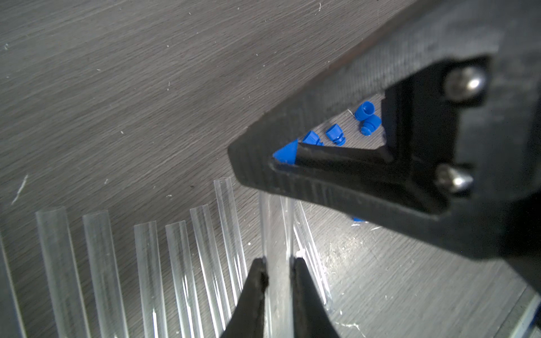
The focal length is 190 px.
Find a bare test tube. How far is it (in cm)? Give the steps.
Position in the image: (153, 303)
Opposite edges: (139, 281), (161, 279)
Span in pixels = sqrt((161 - 139)^2 + (281 - 279)^2) = 22 px
True span ≈ 1.7 cm
Depth = focal length * true span / span in pixels = 190 * 1.7 / 22 = 14.7 cm
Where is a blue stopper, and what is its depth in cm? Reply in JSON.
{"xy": [335, 134], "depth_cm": 19.5}
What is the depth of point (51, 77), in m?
0.17
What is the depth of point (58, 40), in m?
0.18
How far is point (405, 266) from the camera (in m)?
0.20
